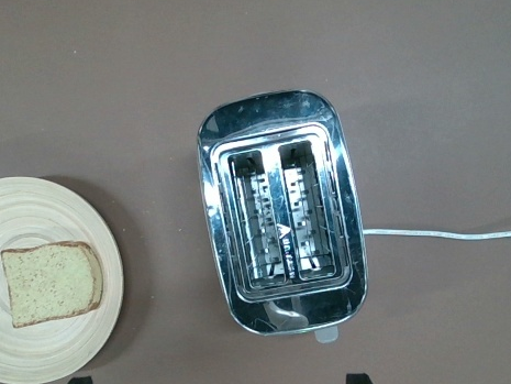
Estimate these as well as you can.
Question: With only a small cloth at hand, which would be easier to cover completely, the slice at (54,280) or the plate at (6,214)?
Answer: the slice

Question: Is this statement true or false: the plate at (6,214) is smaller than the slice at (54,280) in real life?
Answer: false

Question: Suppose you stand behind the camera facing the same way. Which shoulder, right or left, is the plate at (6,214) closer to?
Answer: left

